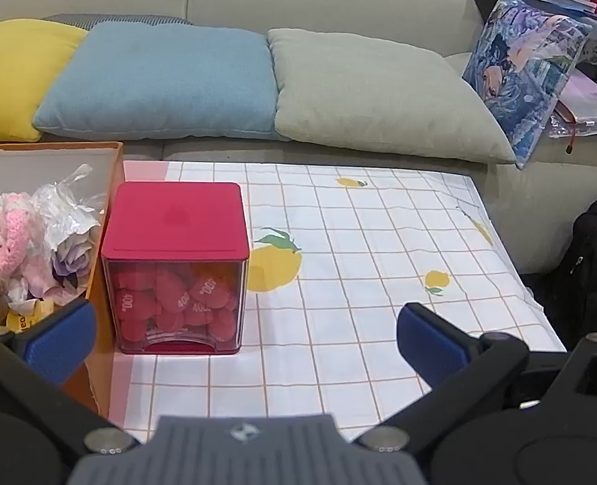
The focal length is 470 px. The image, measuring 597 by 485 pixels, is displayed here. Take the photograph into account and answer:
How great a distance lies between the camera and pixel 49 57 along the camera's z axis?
768mm

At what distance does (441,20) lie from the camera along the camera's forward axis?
1347 mm

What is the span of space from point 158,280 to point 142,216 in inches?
2.37

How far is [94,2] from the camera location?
45.78 inches

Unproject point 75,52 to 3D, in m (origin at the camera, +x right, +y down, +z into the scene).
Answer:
(-0.435, -0.370, 0.792)

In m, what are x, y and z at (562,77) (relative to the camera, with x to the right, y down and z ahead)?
(0.550, -0.318, 0.807)

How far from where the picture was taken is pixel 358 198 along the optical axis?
2.219 ft

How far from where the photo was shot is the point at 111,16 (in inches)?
44.21

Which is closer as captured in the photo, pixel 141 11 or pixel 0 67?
pixel 0 67

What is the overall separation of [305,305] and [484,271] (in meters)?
0.25

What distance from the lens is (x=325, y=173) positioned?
725 mm

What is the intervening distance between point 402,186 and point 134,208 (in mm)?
457

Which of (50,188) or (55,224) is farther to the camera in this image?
(50,188)

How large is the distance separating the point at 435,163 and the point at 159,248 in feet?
1.97

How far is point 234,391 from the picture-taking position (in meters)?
0.40

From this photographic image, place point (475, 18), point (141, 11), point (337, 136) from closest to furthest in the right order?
point (337, 136), point (141, 11), point (475, 18)

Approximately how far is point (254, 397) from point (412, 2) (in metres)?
1.35

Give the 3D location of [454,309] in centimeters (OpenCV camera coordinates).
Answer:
(17.7, 7.8, 51.0)

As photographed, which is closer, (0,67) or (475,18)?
(0,67)

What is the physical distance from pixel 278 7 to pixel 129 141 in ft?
2.50

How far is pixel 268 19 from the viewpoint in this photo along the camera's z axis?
1.26m

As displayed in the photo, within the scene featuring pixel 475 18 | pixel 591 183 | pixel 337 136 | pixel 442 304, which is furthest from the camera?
pixel 475 18

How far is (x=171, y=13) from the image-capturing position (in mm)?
1207
